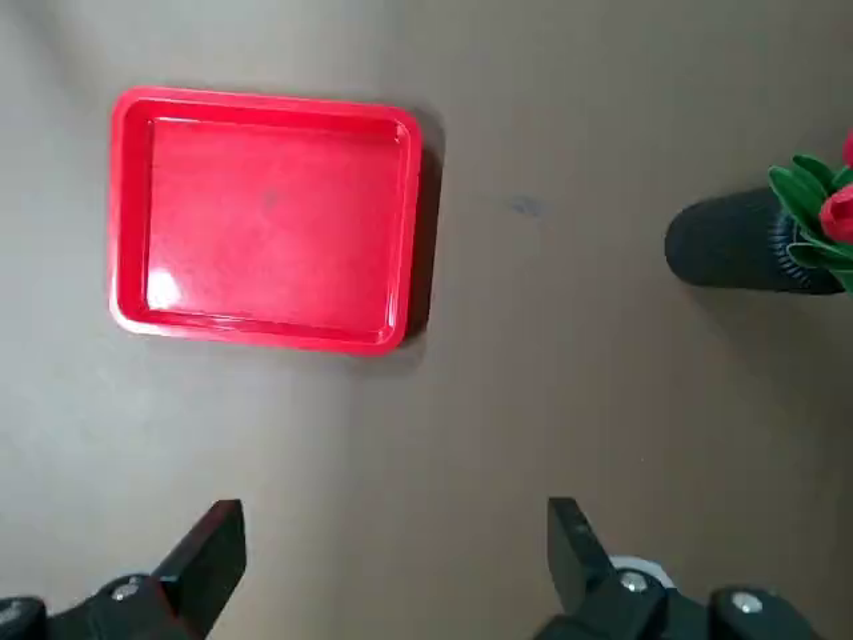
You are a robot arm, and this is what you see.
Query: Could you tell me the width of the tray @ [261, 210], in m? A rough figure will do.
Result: 0.33
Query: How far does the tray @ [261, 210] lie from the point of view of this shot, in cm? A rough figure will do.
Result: 58
